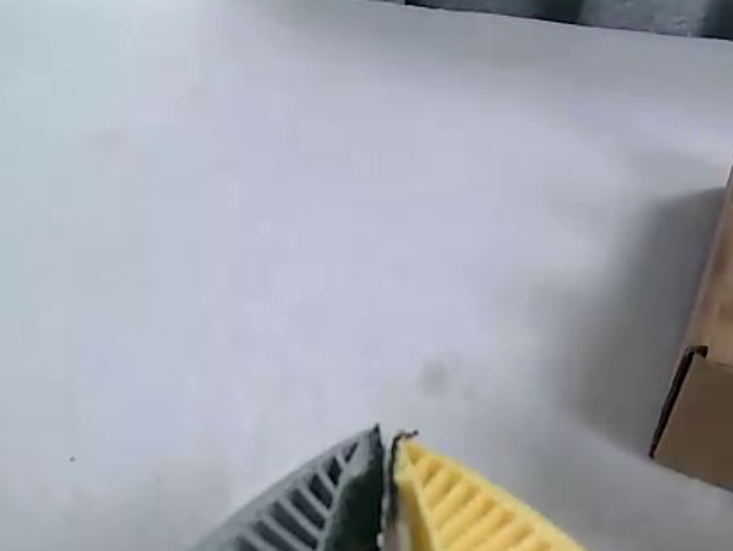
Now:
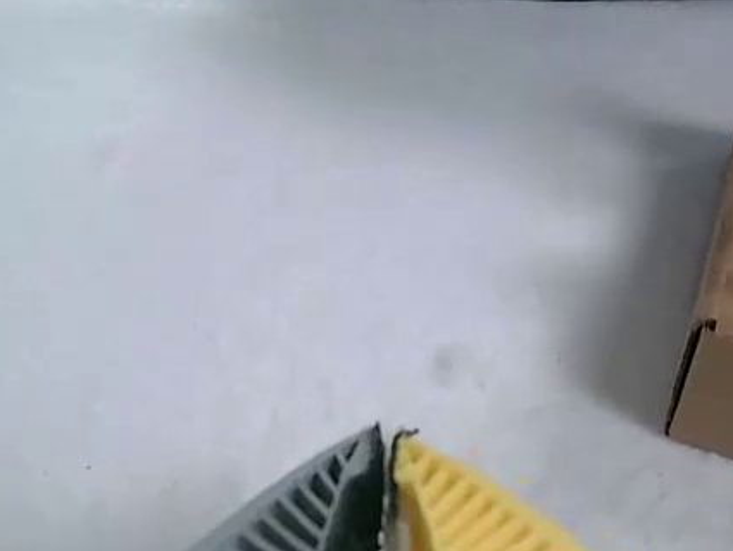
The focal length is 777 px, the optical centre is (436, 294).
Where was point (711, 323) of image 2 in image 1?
[702, 350]
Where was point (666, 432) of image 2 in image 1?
[651, 455]
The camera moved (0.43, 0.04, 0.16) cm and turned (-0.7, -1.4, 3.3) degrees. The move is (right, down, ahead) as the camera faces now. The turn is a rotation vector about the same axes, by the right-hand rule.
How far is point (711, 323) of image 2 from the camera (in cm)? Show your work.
Same point in image 1: (702, 350)
Lens distortion: small
Corrected for the turn = (702, 350) rotated by (0.7, 1.4, -3.3) degrees = (726, 325)
Disparity in x = 726 - 711 = 15 px
Pixels from centre = 726 - 436 = 290 px
Depth = (focal length * move right - pixels from centre * move ahead) / disparity = (777 * 0.43 - 290 * 0.16) / 15 = (334.11 - 46.4) / 15 = 287.71 / 15 = 19.2 cm
